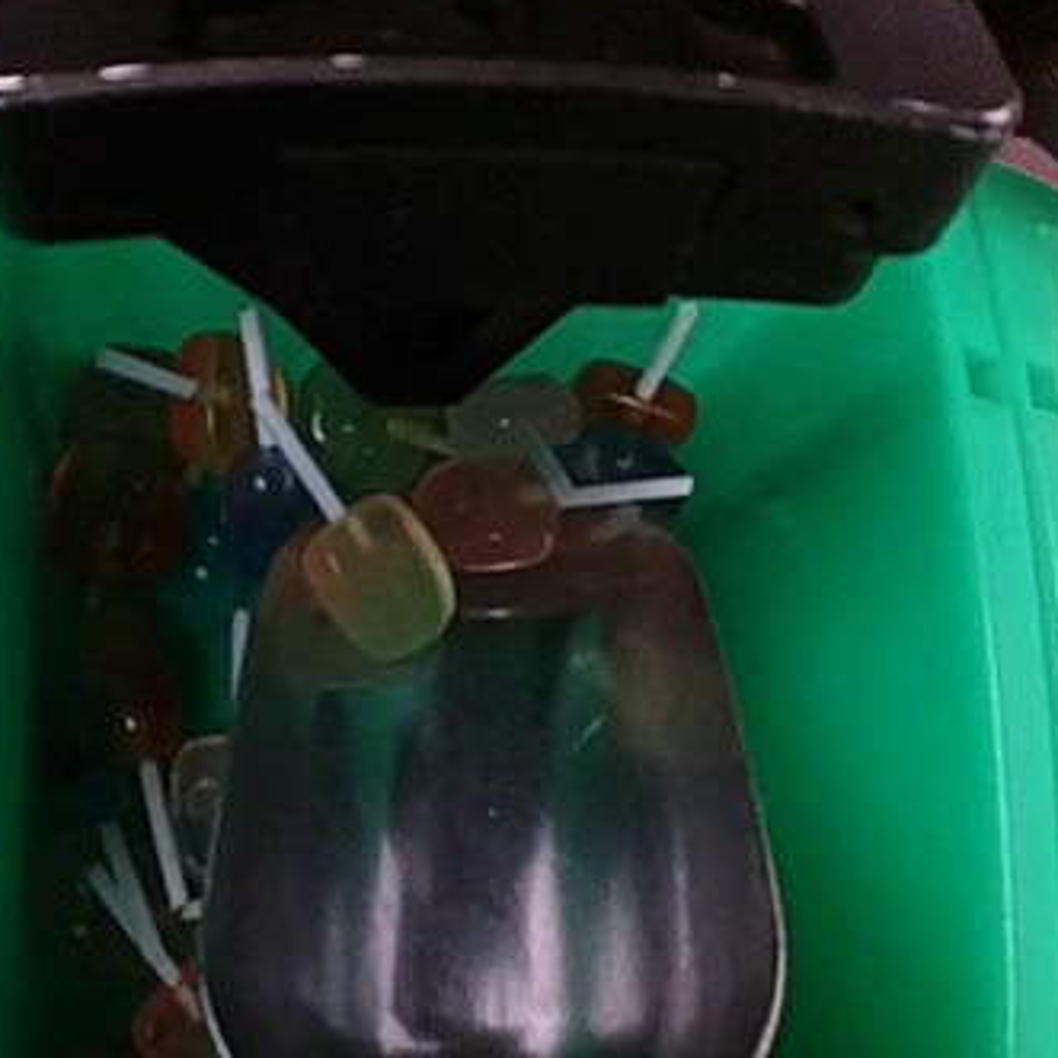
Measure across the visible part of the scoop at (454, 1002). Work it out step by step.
True size: about 5.5 cm
Opposite edges: (216, 1033), (780, 960)
Size in pixels = sqrt((780 - 216)^2 + (1033 - 960)^2) = 569 px
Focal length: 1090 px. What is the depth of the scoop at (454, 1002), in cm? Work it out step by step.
Distance = focal length * true size / size in pixels = 1090 * 5.5 / 569 = 10.5 cm
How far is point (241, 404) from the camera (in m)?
0.147
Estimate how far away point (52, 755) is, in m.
0.136
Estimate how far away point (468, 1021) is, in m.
0.097
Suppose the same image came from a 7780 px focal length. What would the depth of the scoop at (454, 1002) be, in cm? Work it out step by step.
Distance = focal length * true size / size in pixels = 7780 * 5.5 / 569 = 75.2 cm
